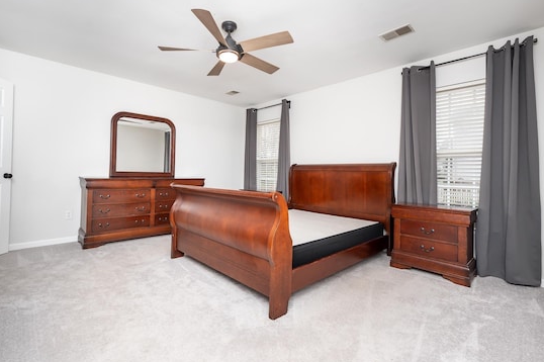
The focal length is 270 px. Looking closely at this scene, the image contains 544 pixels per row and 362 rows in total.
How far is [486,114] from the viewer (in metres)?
3.00

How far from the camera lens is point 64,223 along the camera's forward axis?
149 inches

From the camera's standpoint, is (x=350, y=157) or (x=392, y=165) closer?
(x=392, y=165)

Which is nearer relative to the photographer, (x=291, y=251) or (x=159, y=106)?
(x=291, y=251)

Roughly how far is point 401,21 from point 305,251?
7.82 ft

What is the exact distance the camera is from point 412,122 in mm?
3538

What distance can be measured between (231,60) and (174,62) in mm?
1435

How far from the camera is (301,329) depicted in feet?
6.22

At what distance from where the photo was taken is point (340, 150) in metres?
4.44

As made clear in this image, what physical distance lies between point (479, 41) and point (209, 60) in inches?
125

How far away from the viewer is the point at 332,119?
14.9 feet

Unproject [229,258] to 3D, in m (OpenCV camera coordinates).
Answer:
(-0.40, 0.70, 2.48)

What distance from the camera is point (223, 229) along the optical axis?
2431mm

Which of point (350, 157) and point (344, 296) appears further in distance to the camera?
point (350, 157)

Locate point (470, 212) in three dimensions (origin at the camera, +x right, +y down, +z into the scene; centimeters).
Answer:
(193, 31, 279)

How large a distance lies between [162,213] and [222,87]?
2.40 meters

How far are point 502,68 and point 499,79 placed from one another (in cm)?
11

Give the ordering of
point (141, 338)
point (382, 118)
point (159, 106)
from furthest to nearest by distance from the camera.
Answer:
point (159, 106), point (382, 118), point (141, 338)

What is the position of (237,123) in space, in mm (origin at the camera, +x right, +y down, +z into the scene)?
(-811, -1303, 6052)

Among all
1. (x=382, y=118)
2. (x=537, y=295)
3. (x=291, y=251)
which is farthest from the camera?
(x=382, y=118)

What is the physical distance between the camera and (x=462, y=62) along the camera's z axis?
330 cm

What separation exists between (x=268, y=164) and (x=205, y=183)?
1.38 m

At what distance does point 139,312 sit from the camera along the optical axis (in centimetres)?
200
